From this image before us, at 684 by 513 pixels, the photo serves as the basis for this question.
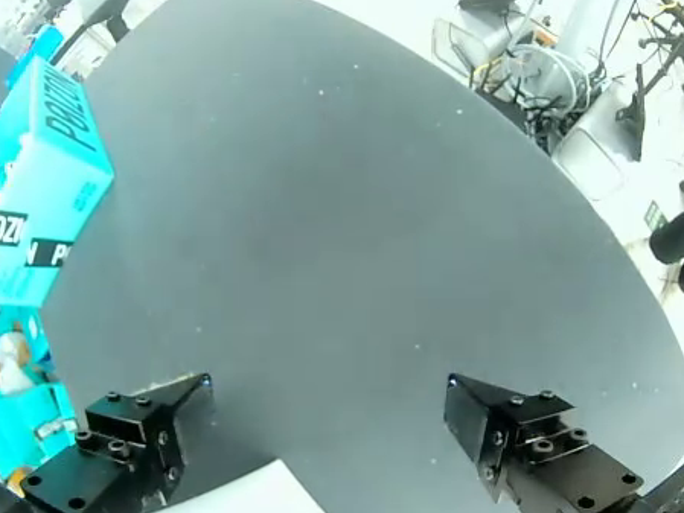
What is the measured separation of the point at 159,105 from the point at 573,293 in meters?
0.55

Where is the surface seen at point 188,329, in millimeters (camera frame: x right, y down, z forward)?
(-159, 75, 301)

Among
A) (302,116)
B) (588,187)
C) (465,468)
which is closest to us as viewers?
(465,468)

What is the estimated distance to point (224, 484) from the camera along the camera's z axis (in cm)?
26.3

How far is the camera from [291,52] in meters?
0.34

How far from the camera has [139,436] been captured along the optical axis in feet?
0.19

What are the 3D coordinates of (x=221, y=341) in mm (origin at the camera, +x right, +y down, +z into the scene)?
(-117, 83, 291)

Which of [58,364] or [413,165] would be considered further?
[58,364]

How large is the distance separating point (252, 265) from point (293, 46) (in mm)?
280

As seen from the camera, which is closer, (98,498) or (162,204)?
(98,498)

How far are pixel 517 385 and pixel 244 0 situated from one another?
2.095 feet

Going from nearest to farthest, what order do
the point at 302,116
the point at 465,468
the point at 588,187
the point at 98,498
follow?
the point at 98,498 → the point at 465,468 → the point at 302,116 → the point at 588,187

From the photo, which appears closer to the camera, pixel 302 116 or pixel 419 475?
pixel 419 475

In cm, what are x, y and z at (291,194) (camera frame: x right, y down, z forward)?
(-4.8, -6.0, 30.3)

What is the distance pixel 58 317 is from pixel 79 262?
10.6 centimetres

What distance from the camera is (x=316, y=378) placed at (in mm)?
267

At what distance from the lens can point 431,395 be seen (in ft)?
0.81

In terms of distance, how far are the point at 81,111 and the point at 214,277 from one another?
41.2 centimetres

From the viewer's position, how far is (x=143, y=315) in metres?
0.32

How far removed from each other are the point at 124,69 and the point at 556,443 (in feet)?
2.34

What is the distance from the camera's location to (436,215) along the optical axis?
0.27 meters

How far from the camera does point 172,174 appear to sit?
34.0cm

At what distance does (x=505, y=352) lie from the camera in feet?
0.79
